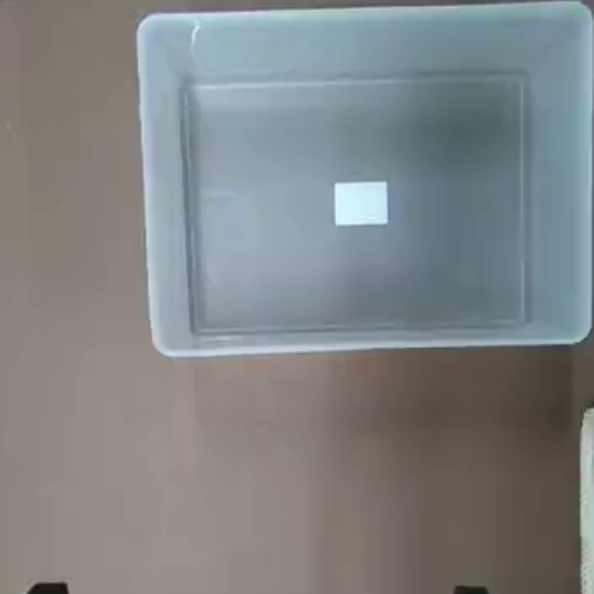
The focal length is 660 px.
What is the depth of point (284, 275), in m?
0.572
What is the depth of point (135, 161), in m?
0.561
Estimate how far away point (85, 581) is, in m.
0.596
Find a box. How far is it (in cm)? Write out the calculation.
Pixel: (164, 188)
Edge pixels: (143, 187), (593, 172)
Span in pixels = sqrt((593 - 143)^2 + (187 - 172)^2) = 450 px
Actual span ≈ 32.6 cm
Depth = focal length * actual span / span in pixels = 660 * 32.6 / 450 = 47.8 cm
